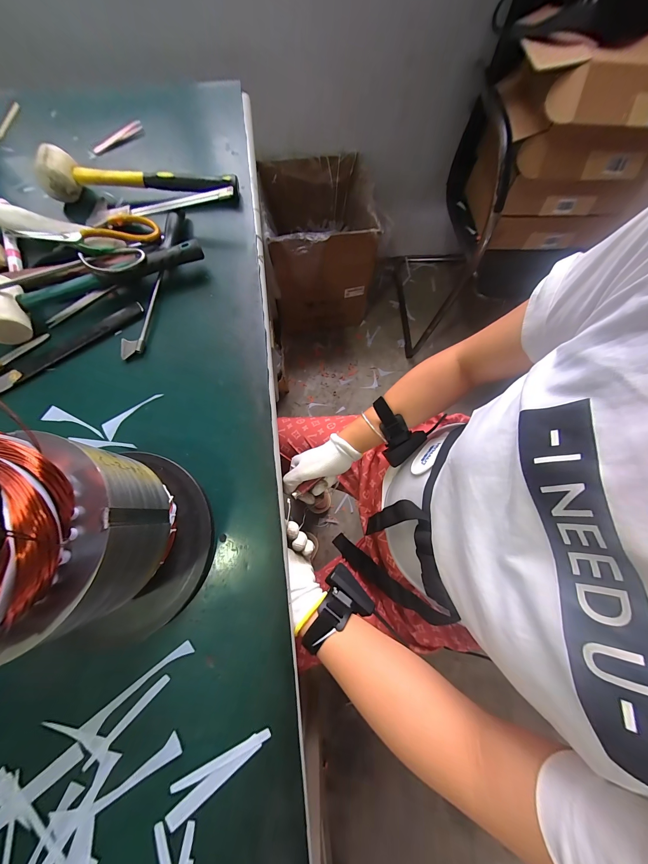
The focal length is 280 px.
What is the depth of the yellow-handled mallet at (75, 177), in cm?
42.2
